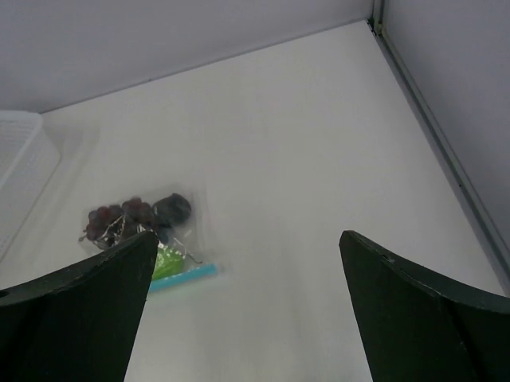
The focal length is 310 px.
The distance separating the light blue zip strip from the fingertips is 35 cm.
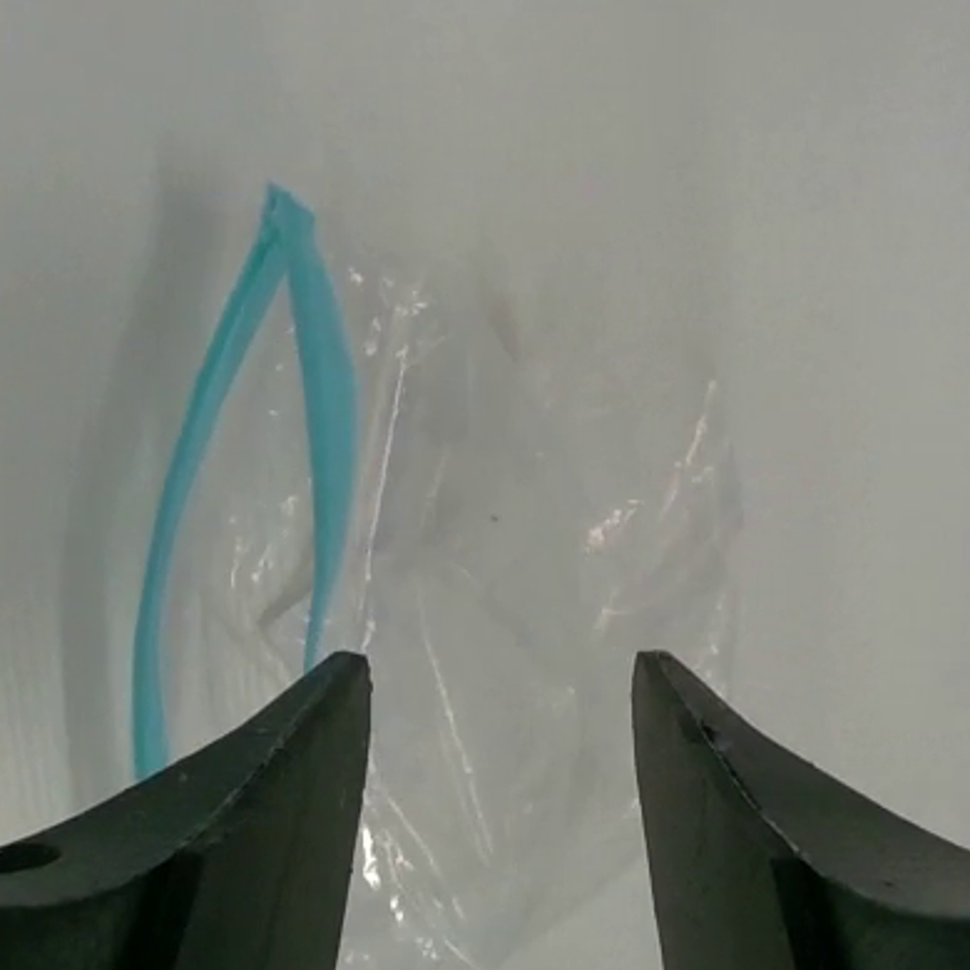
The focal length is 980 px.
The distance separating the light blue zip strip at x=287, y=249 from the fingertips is 13 cm.
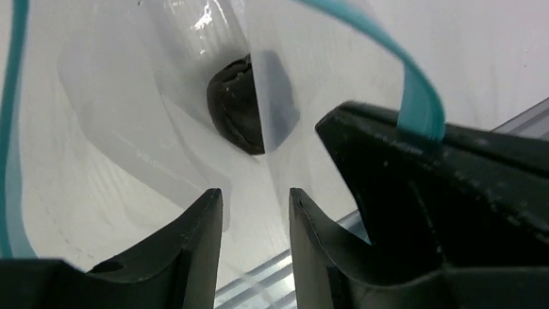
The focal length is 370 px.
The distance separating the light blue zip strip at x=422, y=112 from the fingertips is 7 cm.
